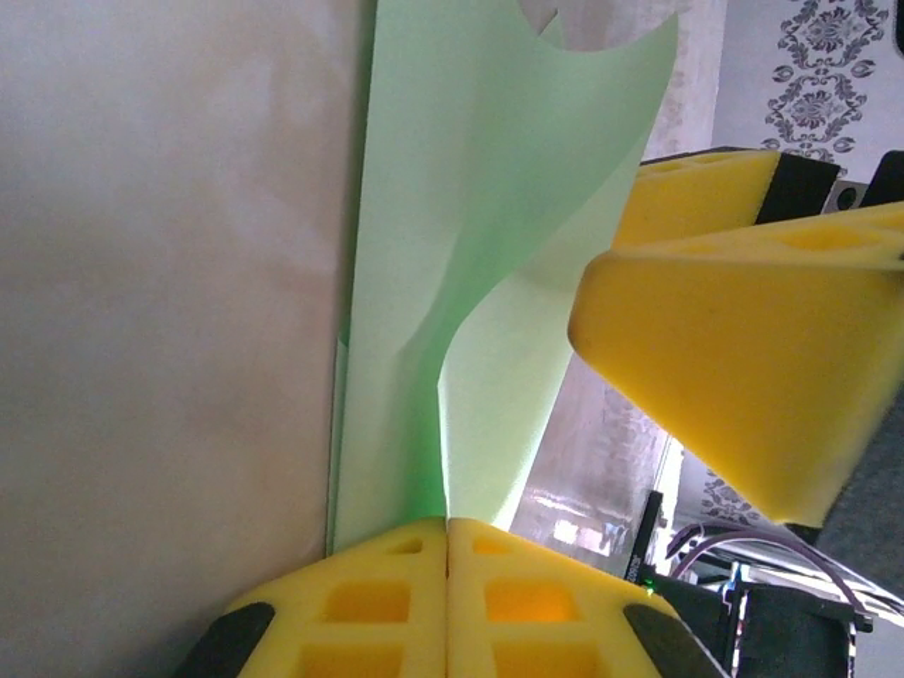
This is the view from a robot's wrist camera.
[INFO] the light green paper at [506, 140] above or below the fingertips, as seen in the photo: above
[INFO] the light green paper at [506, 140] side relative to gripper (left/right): right
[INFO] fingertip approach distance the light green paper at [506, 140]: 40 mm
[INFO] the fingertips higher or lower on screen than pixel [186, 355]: lower
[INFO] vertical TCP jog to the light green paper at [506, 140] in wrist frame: up 61 mm
